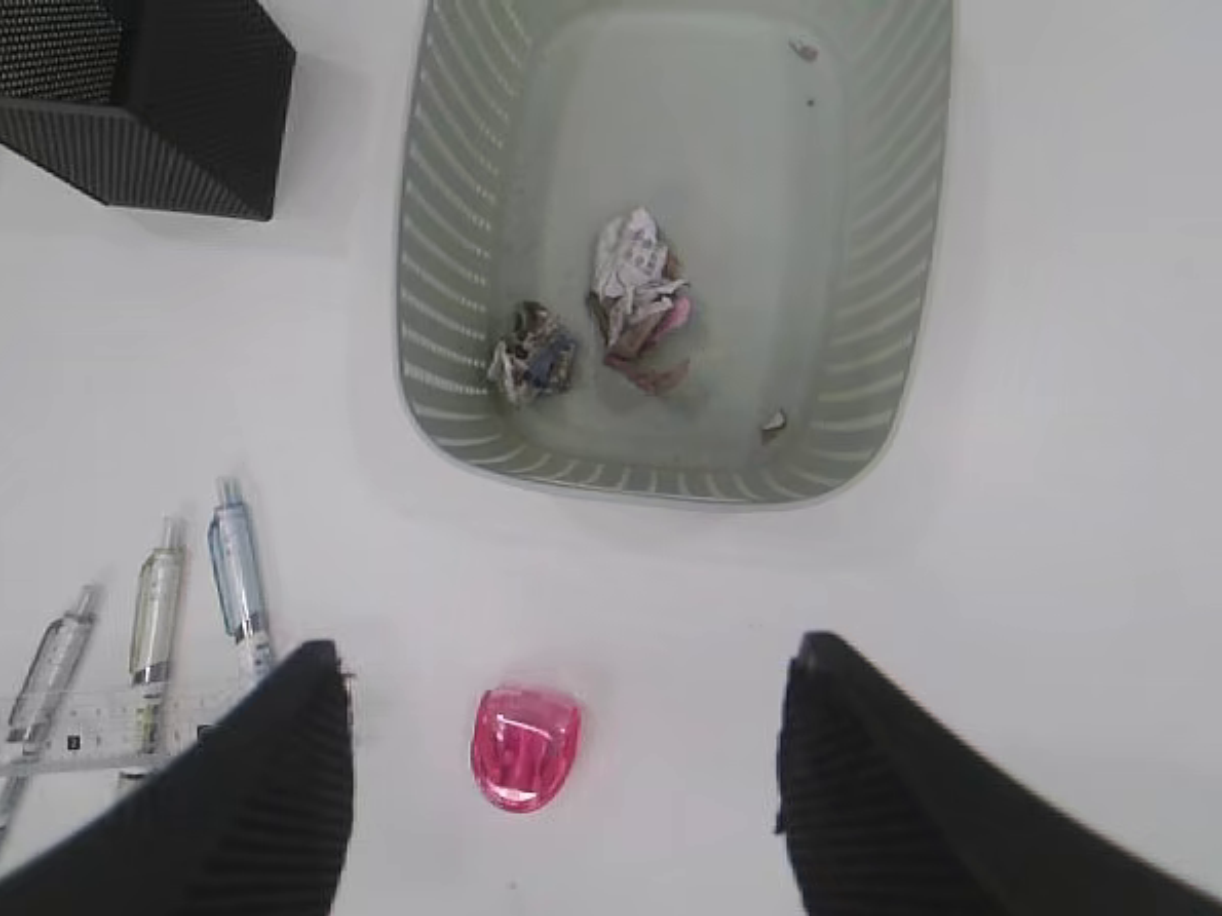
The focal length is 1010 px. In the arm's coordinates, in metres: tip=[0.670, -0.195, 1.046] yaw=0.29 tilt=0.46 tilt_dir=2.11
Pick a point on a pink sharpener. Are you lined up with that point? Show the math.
Pink sharpener: at (526, 728)
Where the gripper would land: (629, 534)
Offset right in the image: about -0.037 m
Offset up in the image: about -0.067 m
Image right, in the arm's axes = (cos(yaw), sin(yaw)) = (cos(0.29), sin(0.29)) = (0.958, 0.286)
Image up, in the arm's axes = (-sin(yaw), cos(yaw)) = (-0.286, 0.958)
Move = offset right * image right + offset up * image up = -0.037 * (0.958, 0.286) + (-0.067) * (-0.286, 0.958) = (-0.016, -0.075) m
New position = tip + move = (0.670, -0.195) + (-0.016, -0.075) = (0.654, -0.270) m
Distance to move = sqrt((-0.016)^2 + (-0.075)^2) = 0.077 m
Lined up (within 0.02 m)? 0.077 >= 0.02, so no
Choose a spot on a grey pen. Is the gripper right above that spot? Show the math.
Grey pen: at (64, 641)
Where the gripper would land: (629, 534)
Offset right in the image: about -0.215 m
Offset up in the image: about -0.040 m
Image right, in the arm's axes = (cos(yaw), sin(yaw)) = (cos(0.29), sin(0.29)) = (0.958, 0.286)
Image up, in the arm's axes = (-sin(yaw), cos(yaw)) = (-0.286, 0.958)
Move = offset right * image right + offset up * image up = -0.215 * (0.958, 0.286) + (-0.040) * (-0.286, 0.958) = (-0.195, -0.100) m
New position = tip + move = (0.670, -0.195) + (-0.195, -0.100) = (0.475, -0.295) m
Distance to move = sqrt((-0.195)^2 + (-0.100)^2) = 0.219 m
Lined up (within 0.02 m)? 0.219 >= 0.02, so no
